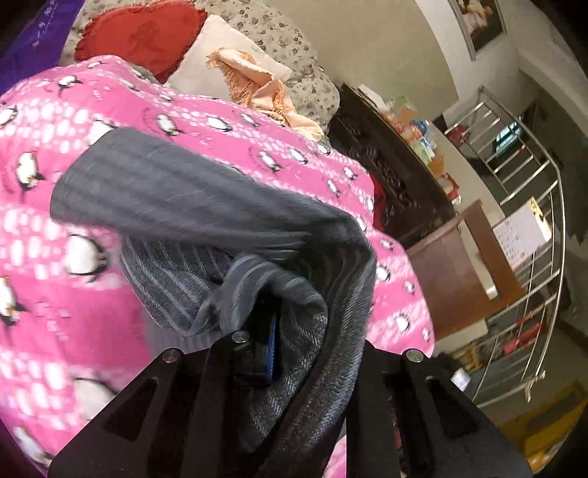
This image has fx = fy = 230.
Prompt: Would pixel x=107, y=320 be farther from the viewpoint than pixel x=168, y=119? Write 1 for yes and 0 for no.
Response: 0

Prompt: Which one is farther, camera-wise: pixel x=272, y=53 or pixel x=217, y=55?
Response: Pixel x=272, y=53 is the more distant one.

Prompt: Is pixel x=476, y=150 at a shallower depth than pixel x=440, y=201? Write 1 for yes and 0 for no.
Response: 0

